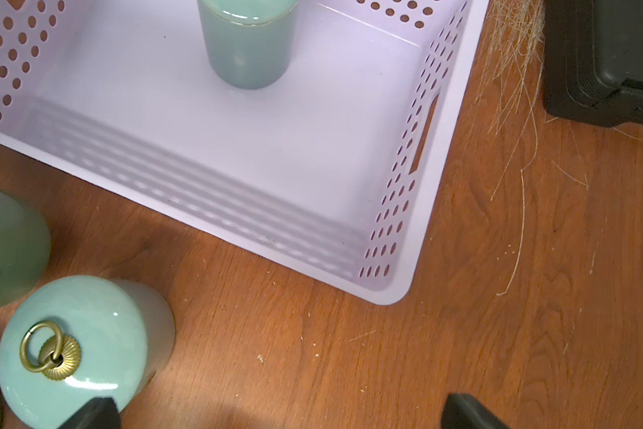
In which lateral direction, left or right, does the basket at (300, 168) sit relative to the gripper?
Right
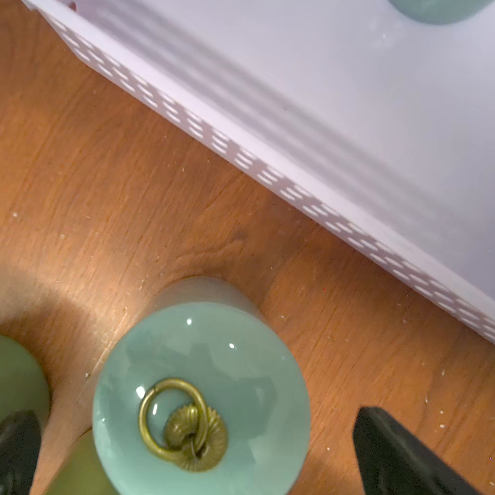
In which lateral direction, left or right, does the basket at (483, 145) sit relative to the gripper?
Right
